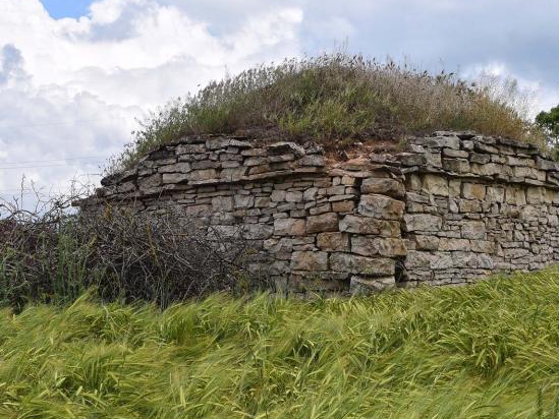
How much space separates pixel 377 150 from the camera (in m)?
10.4

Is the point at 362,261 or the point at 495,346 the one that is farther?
the point at 362,261

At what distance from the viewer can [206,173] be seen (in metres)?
10.9

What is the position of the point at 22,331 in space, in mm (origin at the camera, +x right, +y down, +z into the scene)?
(-2081, 987, 5921)

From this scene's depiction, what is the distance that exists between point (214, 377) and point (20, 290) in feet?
13.3

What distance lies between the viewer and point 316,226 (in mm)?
10002

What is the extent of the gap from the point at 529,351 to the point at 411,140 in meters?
5.29

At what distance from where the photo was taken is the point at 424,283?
10.4 meters

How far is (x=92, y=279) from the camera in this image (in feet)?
26.7

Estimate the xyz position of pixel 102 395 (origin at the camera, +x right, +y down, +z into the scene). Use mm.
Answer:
(-1113, 1168, 4609)

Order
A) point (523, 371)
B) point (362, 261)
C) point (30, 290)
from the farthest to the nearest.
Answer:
point (362, 261), point (30, 290), point (523, 371)

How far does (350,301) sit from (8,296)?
3817mm

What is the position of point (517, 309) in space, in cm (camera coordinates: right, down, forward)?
(237, 100, 750)

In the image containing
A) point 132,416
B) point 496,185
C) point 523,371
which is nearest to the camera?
point 132,416

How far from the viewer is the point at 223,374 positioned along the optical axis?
16.2 feet

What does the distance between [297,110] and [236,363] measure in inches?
265

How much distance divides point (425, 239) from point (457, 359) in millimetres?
4865

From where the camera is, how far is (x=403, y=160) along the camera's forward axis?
10348mm

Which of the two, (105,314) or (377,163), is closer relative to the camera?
(105,314)

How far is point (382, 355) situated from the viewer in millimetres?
5857

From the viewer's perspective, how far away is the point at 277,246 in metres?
10.3

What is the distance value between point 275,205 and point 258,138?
1.13 meters

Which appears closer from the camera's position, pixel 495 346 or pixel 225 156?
pixel 495 346
